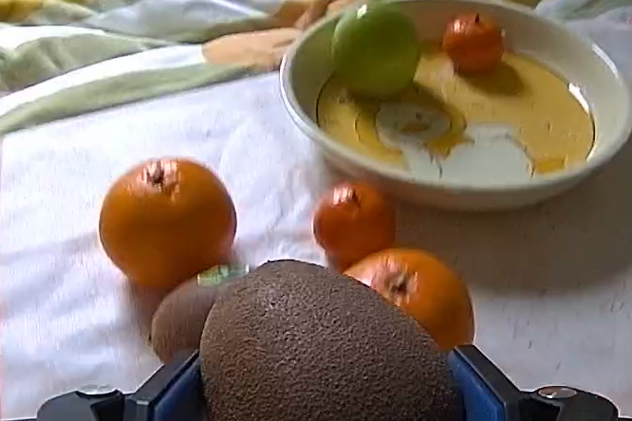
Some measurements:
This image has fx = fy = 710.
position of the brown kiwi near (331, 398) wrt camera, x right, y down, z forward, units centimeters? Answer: (0.1, 3.4, 12.2)
